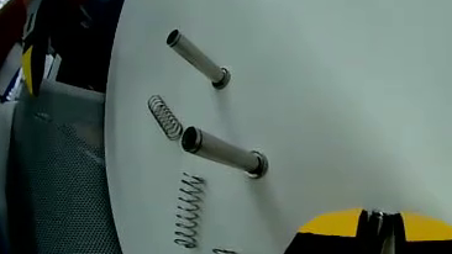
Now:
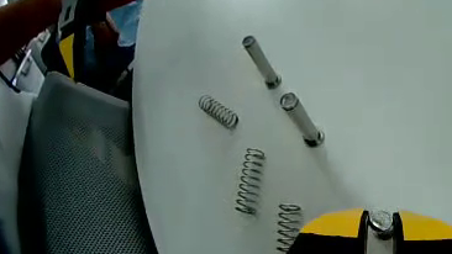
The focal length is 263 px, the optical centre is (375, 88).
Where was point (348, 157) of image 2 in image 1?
[297, 200]
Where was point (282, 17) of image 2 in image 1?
out of view
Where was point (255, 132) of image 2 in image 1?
hidden
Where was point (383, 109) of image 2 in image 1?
[351, 132]
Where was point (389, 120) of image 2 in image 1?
[358, 151]
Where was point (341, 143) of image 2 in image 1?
[289, 179]
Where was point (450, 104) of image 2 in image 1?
out of view
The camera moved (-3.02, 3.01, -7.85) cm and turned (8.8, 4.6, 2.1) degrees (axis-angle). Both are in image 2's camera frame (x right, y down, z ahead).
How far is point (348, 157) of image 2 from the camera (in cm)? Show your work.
Match in image 1: (297, 200)
Lens distortion: too large to triangulate
Depth by eye ≈ 19.4 cm
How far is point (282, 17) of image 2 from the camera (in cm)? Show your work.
Match in image 1: out of view, so can't triangulate
Depth by eye ≈ 29.9 cm
